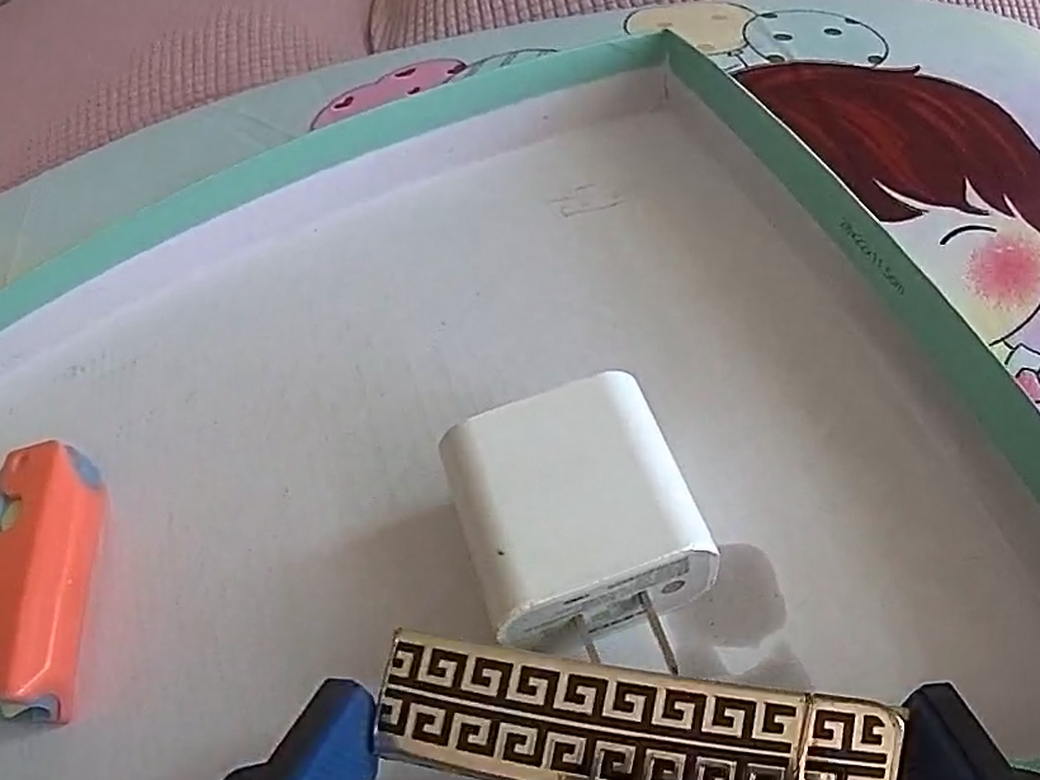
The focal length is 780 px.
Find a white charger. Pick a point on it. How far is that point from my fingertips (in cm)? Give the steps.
Where the fingertips would meet: pixel (635, 693), depth ≈ 12.9 cm
White charger: pixel (584, 523), depth ≈ 13.5 cm
Forward = object depth - fingertip depth = 13.5 - 12.9 = 0.6 cm
Right of the fingertips ≈ -0.9 cm
Down from the fingertips ≈ -2.9 cm
Total distance = √(forward² + right² + down²) = √(0.6² + (-0.9)² + (-2.9)²) = 3.1 cm
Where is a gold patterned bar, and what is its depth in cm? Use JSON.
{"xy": [548, 723], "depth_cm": 10.7}
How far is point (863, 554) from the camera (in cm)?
15.7
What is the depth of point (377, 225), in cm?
22.1
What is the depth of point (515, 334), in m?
0.194
